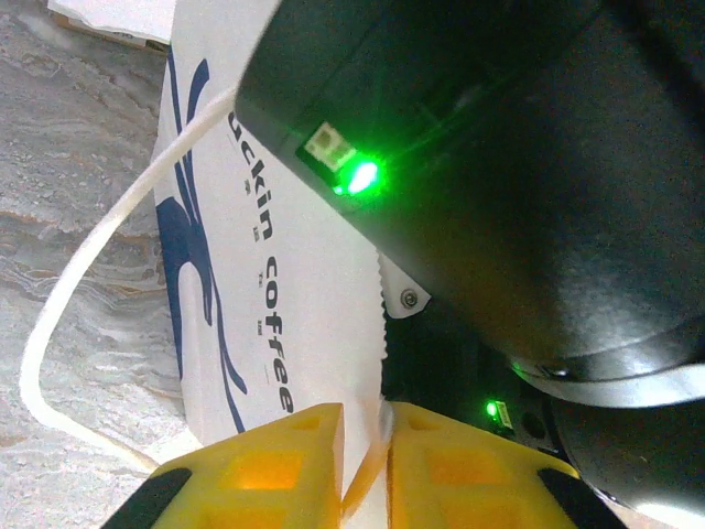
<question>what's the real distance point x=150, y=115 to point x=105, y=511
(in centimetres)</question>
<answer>29.3 cm</answer>
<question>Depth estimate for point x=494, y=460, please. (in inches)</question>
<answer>2.7 in</answer>
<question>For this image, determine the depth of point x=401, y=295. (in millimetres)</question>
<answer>137 mm</answer>
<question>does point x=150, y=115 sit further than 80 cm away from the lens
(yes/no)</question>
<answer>No</answer>
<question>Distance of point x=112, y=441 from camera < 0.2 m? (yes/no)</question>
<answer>No</answer>
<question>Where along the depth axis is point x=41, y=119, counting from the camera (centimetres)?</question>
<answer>30.1 cm</answer>
